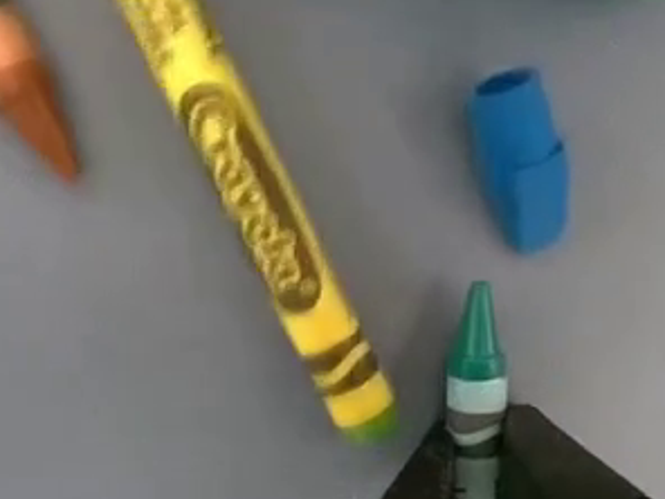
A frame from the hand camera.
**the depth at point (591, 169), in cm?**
approximately 10.5 centimeters

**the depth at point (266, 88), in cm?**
approximately 9.5 centimeters

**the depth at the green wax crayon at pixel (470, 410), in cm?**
approximately 9.7 centimeters

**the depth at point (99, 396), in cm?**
approximately 9.4 centimeters

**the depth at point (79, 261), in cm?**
approximately 9.2 centimeters

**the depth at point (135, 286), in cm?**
approximately 9.4 centimeters

